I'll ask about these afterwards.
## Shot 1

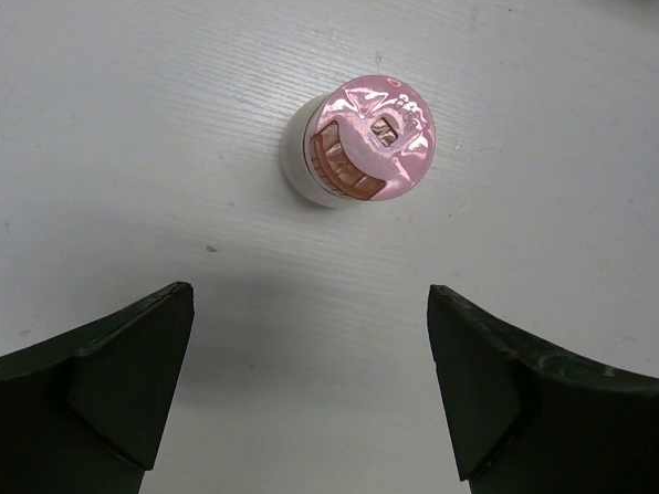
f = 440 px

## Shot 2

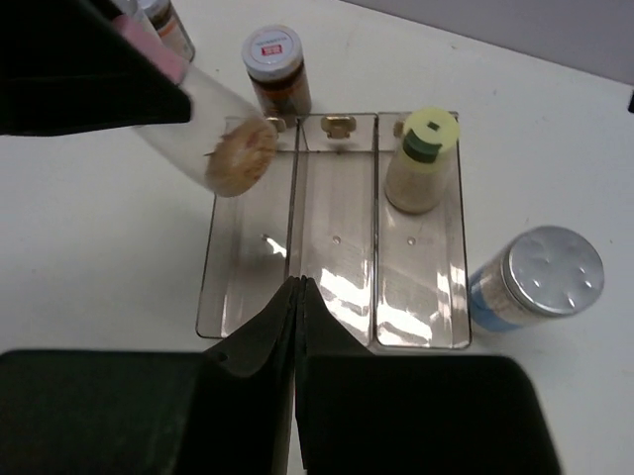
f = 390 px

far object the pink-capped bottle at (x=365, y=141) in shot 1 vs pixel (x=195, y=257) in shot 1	Pixel (x=195, y=257) in shot 1
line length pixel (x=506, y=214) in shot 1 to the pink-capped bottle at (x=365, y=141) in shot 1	0.166 meters
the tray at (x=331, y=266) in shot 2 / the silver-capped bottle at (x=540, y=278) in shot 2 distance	0.212 meters
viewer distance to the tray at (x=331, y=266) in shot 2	0.411 meters
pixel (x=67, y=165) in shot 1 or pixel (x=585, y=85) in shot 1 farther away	Pixel (x=585, y=85) in shot 1
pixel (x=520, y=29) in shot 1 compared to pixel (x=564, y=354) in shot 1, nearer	Pixel (x=564, y=354) in shot 1
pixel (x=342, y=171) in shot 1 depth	0.162 meters
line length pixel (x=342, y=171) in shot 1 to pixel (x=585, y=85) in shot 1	0.217 meters
